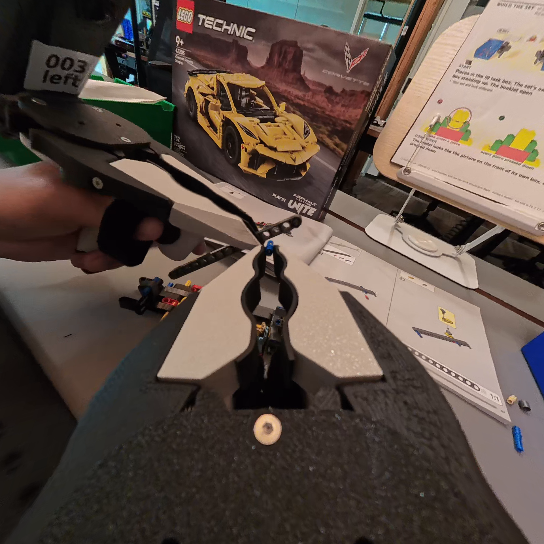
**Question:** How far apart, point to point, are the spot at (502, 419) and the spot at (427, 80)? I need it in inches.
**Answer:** That's roughly 18.7 inches.

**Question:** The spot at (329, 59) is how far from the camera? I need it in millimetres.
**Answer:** About 323 millimetres from the camera.

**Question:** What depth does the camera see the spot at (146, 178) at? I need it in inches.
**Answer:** About 5.3 inches.

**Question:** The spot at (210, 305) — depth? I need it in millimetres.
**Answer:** I'd estimate 89 millimetres.

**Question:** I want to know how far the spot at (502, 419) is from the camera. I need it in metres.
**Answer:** Roughly 0.227 metres.

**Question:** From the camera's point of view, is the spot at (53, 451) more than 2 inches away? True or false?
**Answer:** True

